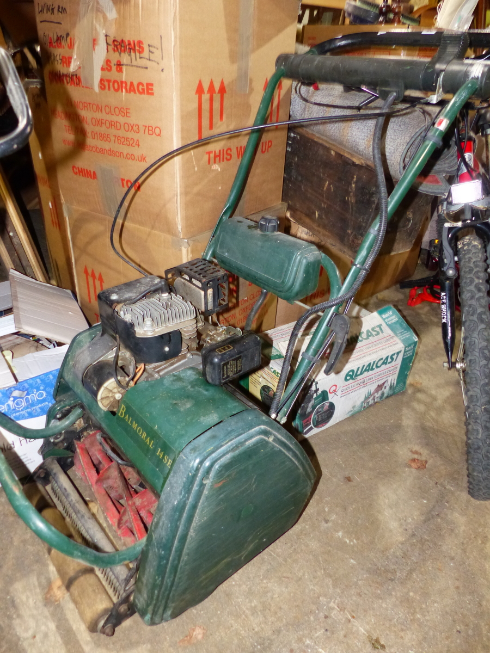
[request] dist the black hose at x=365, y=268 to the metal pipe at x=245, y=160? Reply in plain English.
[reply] The metal pipe at x=245, y=160 lies at a distance from the black hose at x=365, y=268 of about 0.38 meters.
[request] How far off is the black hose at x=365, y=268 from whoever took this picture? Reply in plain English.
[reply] From the viewpoint of this photo, the black hose at x=365, y=268 is 1.01 meters away.
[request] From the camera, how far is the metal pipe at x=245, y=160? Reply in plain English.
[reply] The estimated depth of the metal pipe at x=245, y=160 from the camera is 1.21 meters.
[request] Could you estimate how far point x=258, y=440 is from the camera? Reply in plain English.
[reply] As far as I can tell, point x=258, y=440 is 0.94 meters from the camera.
